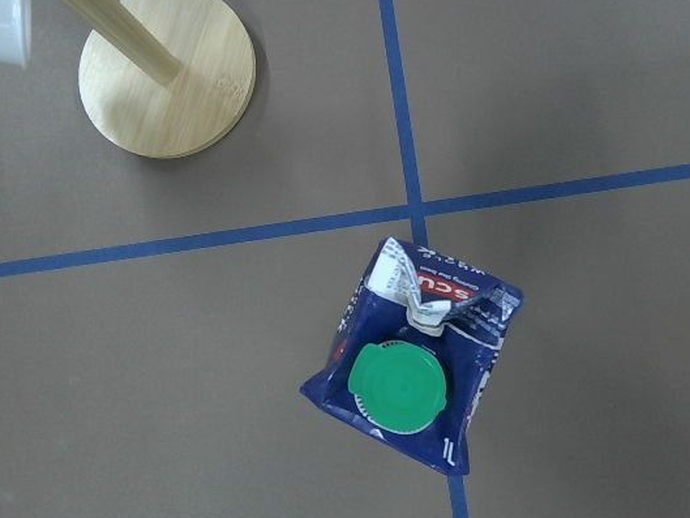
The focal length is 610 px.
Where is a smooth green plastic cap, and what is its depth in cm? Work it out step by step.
Pixel: (398, 382)
Endpoints: (348, 387), (445, 387)
Size in the image = 445 - 348 = 97 px
Real size ≈ 3.4 cm
Depth = focal length * real size / size in the image = 610 * 3.4 / 97 = 21.4 cm
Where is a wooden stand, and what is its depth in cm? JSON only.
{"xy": [167, 69], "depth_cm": 41.7}
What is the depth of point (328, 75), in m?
0.438
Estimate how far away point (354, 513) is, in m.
0.401
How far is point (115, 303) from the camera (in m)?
0.427
